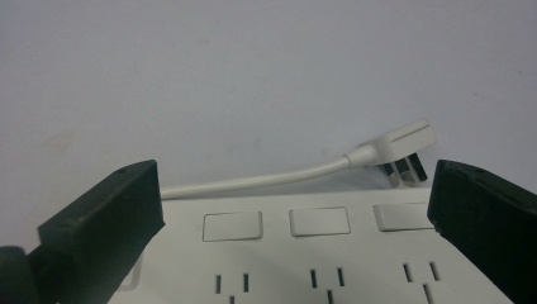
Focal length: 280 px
distance from camera to the button at pixel (318, 221)? (Unit: cm) Number only.
13.9
The button at pixel (318, 221) length? (Unit: cm) Number only.
2.9
Can the hand, opened 2.6cm, get around the button at pixel (318, 221)? (Y/N)
Y.
